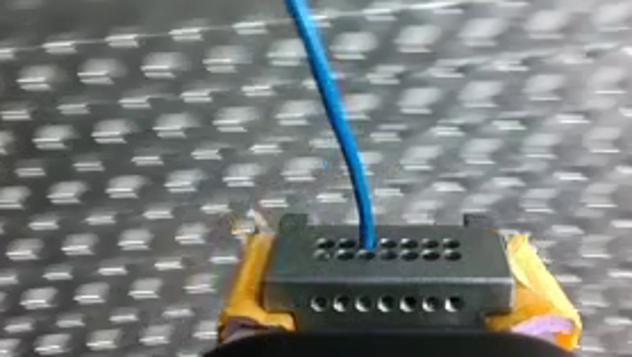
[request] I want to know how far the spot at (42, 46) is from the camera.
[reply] roughly 0.221 m
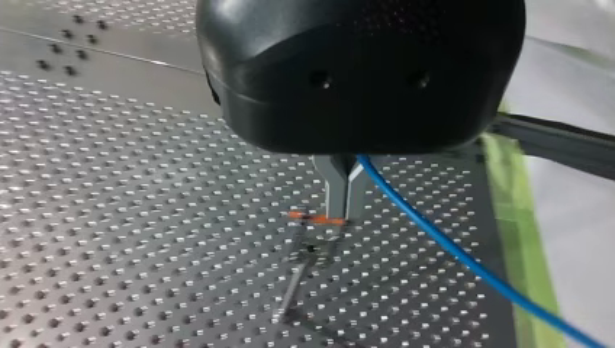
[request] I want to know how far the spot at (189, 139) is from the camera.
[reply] roughly 0.482 m
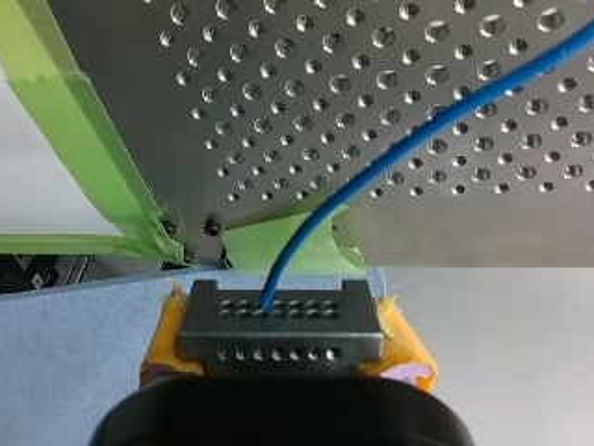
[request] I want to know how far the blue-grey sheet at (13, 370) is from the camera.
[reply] roughly 0.443 m
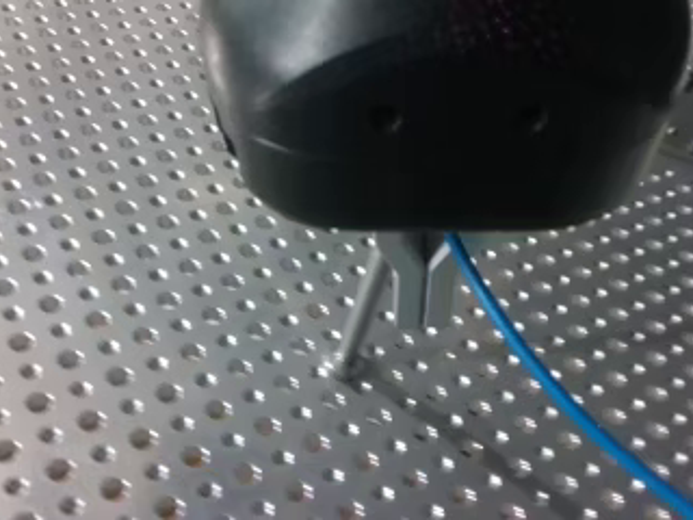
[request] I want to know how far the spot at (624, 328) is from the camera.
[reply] roughly 0.320 m
